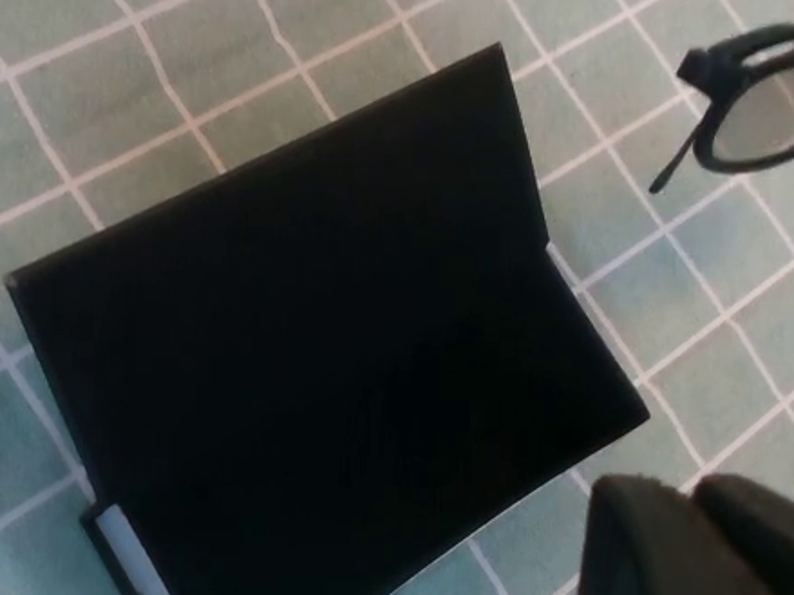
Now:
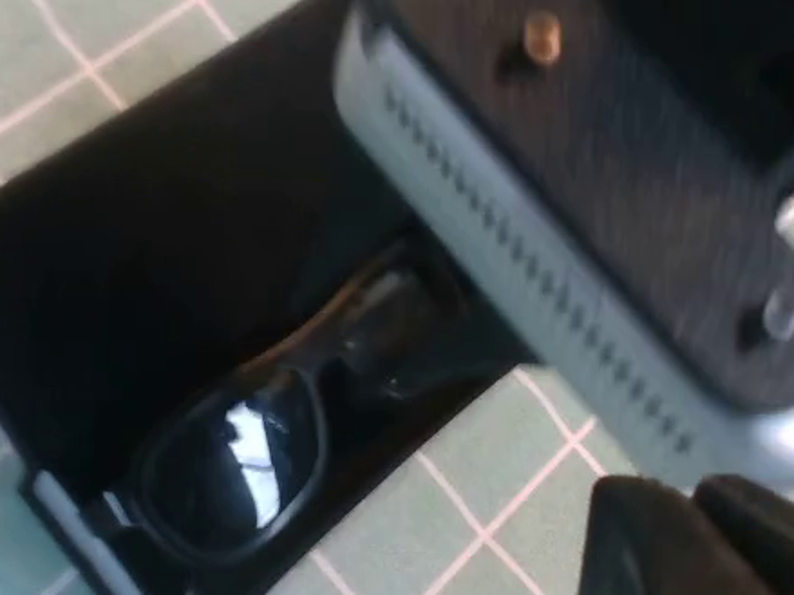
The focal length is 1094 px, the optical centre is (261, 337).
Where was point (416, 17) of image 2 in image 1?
moved
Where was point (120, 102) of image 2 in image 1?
[217, 160]
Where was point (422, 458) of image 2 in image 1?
[472, 545]
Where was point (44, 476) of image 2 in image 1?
[111, 509]
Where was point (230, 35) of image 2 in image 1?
[328, 107]
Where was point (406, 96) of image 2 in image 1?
moved
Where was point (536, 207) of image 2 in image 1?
moved
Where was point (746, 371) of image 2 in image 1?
moved
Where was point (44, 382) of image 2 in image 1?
[128, 418]
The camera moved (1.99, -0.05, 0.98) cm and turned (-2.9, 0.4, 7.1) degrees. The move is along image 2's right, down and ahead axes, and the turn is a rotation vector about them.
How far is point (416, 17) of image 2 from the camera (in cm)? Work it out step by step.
Match in image 1: it moved, so can't triangulate
Depth by eye: about 14.4 cm
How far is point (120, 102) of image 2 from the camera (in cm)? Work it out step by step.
Match in image 1: (217, 160)
Lens distortion: small
Without the rotation = (217, 160) rotated by (2.9, -0.4, -7.1) degrees = (184, 110)
Disparity in x = 184 - 120 = 64 px
Pixels from centre = 184 - 261 = -77 px
Depth = (focal length * move right - pixels from centre * move ahead) / disparity = (1094 * 1.99 - (-77) * 0.98) / 64 = (2177.06 - (-75.46)) / 64 = 2252.52 / 64 = 35.2 cm
